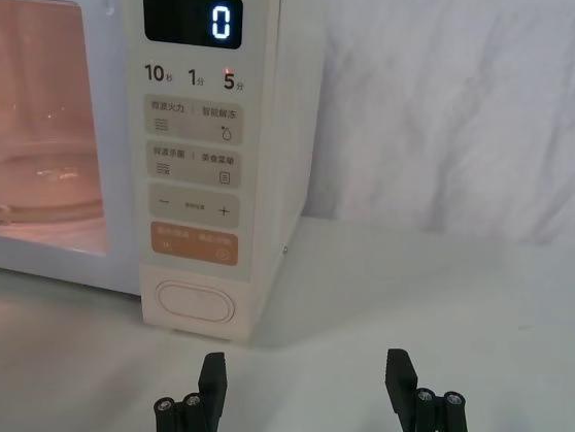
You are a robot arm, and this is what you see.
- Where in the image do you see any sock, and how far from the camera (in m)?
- no sock visible
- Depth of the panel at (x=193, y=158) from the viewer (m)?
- ~0.236 metres
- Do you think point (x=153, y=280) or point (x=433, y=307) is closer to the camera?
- point (x=153, y=280)
